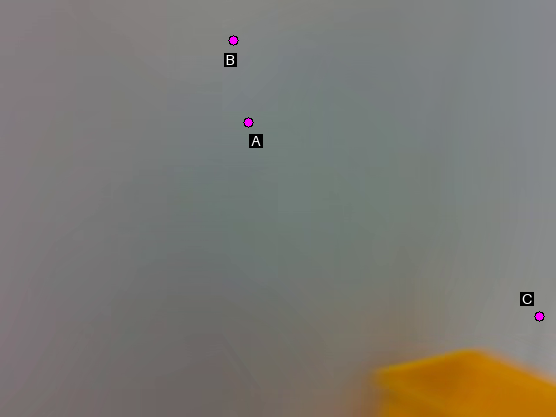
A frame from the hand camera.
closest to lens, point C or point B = point B
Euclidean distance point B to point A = 50 mm
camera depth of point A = 332 mm
